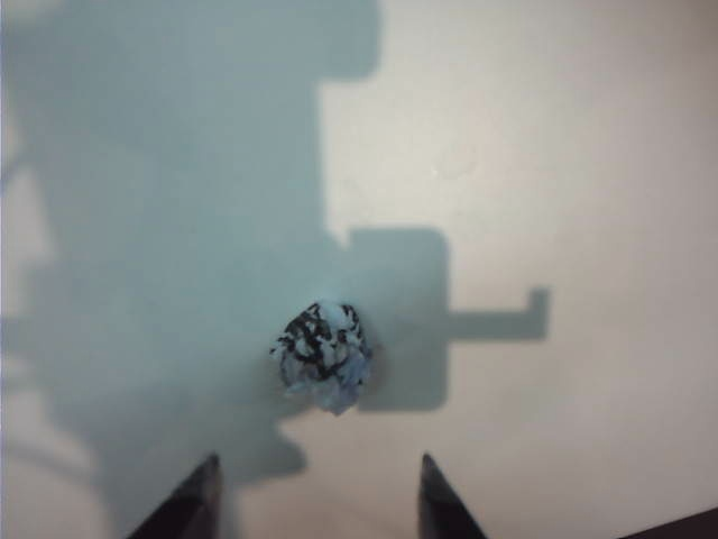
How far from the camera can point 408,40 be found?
0.145 meters

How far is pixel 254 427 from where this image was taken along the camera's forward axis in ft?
0.601

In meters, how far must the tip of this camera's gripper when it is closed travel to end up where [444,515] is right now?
0.026

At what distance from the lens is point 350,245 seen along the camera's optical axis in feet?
0.533

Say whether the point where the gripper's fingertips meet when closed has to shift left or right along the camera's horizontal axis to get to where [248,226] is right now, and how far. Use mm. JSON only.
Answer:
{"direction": "left", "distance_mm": 29}

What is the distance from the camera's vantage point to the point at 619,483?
190mm

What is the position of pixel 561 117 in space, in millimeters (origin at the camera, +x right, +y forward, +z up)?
(57, 151, 45)

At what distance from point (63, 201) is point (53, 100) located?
3.0 centimetres

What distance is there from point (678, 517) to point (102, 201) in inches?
9.25

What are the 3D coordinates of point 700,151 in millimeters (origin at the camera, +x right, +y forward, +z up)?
(100, 153, 36)

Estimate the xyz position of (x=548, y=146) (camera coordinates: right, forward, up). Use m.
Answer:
(0.054, 0.153, 0.037)

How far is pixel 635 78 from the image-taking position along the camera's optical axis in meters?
0.147

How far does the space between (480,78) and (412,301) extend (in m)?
0.071

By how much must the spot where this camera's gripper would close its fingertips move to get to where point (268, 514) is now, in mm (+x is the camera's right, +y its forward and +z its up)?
(-29, 100, -55)

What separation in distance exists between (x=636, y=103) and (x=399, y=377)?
0.370 ft

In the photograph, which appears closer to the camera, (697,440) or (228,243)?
(228,243)

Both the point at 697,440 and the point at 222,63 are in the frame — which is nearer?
the point at 222,63

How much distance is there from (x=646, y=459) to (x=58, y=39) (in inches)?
9.30

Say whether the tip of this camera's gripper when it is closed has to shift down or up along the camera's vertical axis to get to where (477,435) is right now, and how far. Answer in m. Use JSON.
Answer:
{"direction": "down", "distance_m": 0.021}

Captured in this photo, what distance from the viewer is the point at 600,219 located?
0.524ft

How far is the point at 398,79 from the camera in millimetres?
148

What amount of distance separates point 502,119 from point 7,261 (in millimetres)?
161

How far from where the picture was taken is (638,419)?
18.2 cm

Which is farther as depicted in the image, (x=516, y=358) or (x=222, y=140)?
(x=516, y=358)

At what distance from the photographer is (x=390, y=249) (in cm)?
16.3
